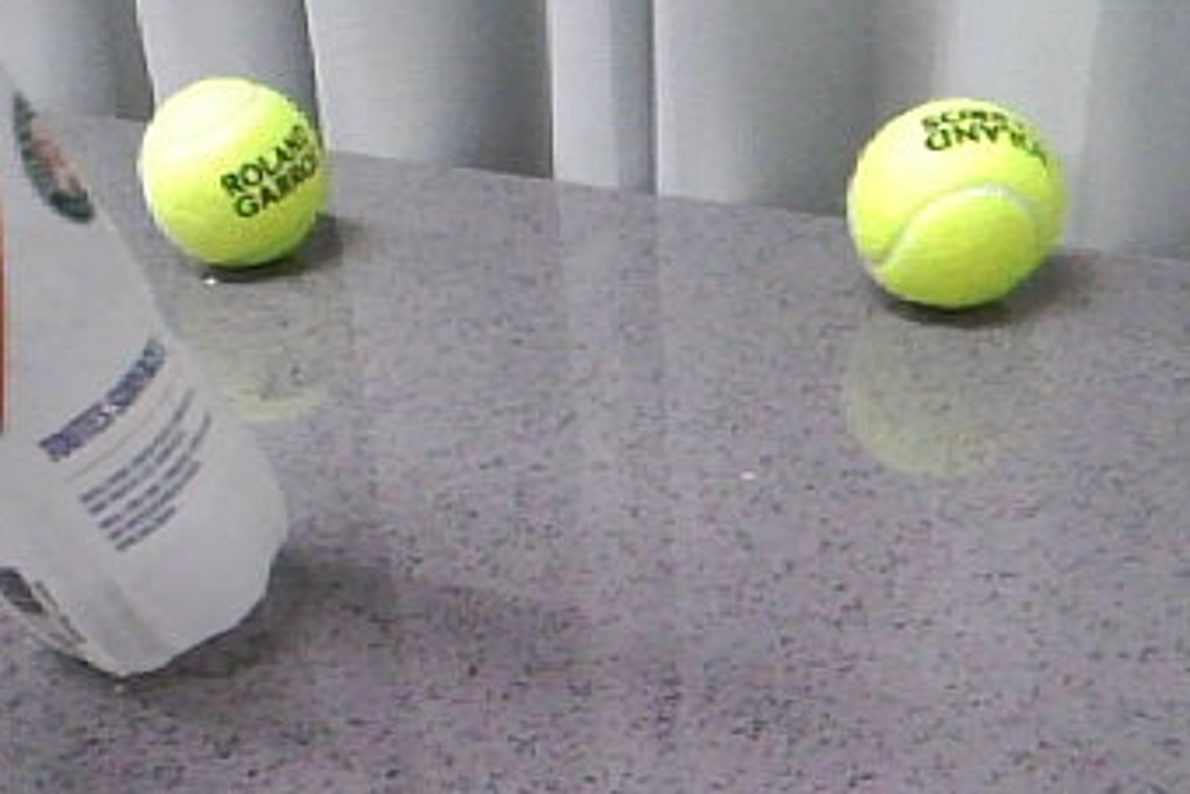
To grasp the ball at pixel (960, 187), the gripper must open about seven centimetres.
